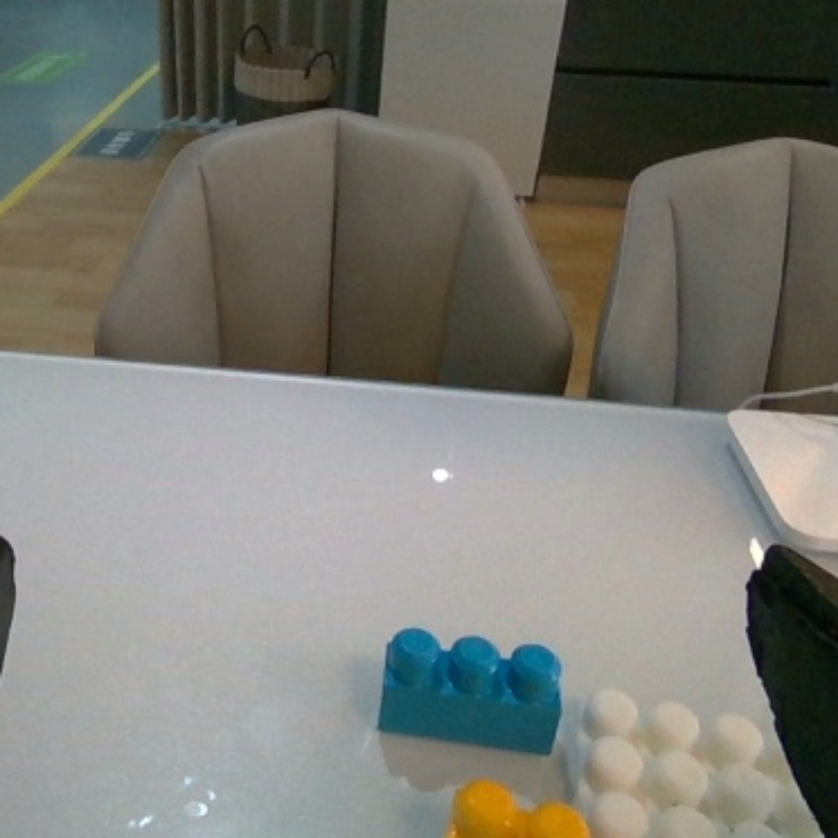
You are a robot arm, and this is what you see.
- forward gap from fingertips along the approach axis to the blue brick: 25.1cm
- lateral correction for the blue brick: right
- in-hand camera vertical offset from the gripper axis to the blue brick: down: 31.3cm
